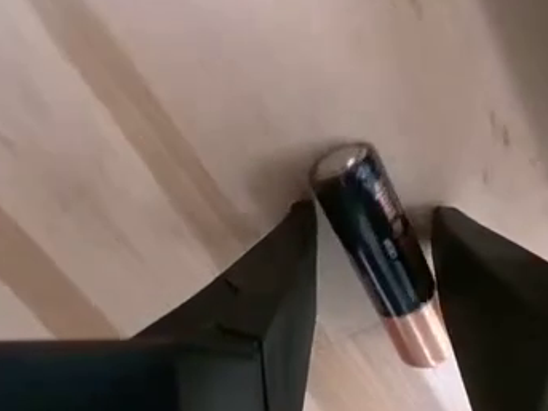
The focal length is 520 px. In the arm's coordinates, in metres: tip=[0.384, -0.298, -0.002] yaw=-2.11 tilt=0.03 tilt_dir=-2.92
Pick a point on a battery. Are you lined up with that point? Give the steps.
Battery: at (350, 183)
Where the gripper would land: (387, 234)
Offset right in the picture: about -0.009 m
Offset up in the picture: about 0.018 m
Picture right, in the arm's axes = (cos(yaw), sin(yaw)) = (cos(-2.11), sin(-2.11)) = (-0.513, -0.858)
Picture up, in the arm's axes = (-sin(yaw), cos(yaw)) = (0.858, -0.513)
Move = offset right * picture right + offset up * picture up = -0.009 * (-0.513, -0.858) + 0.018 * (0.858, -0.513) = (0.020, -0.002) m
Target = tip + move = (0.384, -0.298) + (0.020, -0.002) = (0.404, -0.300) m
Distance to move = sqrt(0.020^2 + (-0.002)^2) = 0.02010 m
Lined up (within 0.02 m)? 0.02010 >= 0.02, so no
